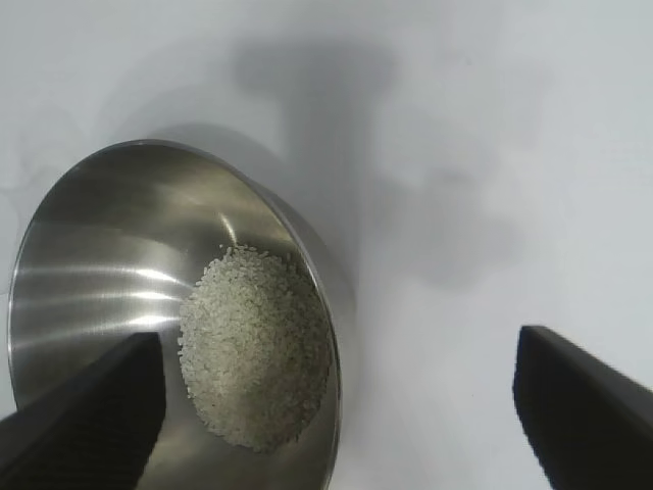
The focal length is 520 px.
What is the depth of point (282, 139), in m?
0.306
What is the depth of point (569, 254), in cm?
24.5
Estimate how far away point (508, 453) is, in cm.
25.4
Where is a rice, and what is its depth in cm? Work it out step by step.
Location: (255, 354)
Edge pixels: (255, 249), (255, 450)
Span in pixels = 450 - 249 = 201 px
Real span ≈ 11.3 cm
Depth = focal length * real span / span in pixels = 520 * 11.3 / 201 = 29.2 cm
